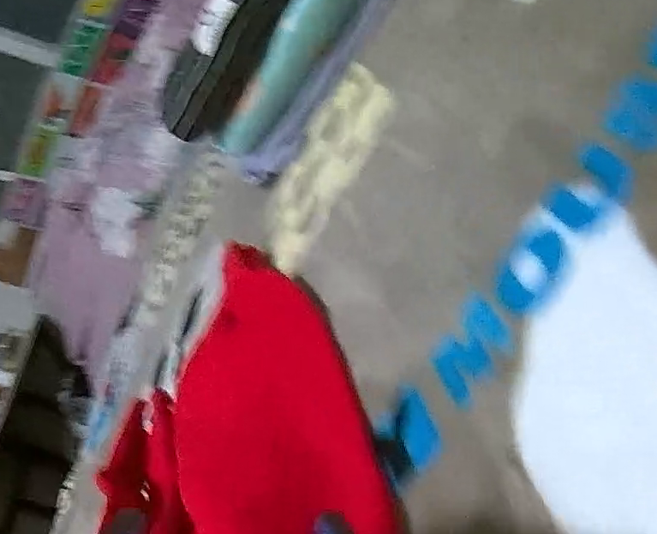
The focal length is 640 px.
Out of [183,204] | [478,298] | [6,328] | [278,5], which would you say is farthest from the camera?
[6,328]

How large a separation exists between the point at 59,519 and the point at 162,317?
20.58 inches

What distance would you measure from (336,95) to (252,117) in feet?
0.251

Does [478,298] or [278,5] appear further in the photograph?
[278,5]

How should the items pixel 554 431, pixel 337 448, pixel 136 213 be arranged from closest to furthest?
pixel 554 431 < pixel 337 448 < pixel 136 213

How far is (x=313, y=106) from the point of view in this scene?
49.8 centimetres

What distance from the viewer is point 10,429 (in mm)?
2182

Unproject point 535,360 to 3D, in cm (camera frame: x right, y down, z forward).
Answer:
(6.0, 2.5, 17.6)

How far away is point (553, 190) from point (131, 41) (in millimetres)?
1721

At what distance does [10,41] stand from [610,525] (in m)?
1.953

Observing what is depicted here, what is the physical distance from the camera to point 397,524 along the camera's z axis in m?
0.197

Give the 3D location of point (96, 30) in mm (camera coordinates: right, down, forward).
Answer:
(-622, -692, 1647)

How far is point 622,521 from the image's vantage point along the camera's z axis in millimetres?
126

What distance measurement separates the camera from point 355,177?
368 mm

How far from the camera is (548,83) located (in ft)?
0.731

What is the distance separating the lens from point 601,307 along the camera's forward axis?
16.1 cm

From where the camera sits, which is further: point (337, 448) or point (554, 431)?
point (337, 448)

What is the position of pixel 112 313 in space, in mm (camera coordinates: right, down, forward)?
(-559, 113, 1599)

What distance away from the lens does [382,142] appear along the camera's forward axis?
0.349 metres

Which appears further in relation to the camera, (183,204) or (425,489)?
(183,204)

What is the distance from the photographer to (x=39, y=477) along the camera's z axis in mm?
2161

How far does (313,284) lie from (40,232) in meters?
1.795

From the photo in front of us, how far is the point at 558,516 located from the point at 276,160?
1.371 feet
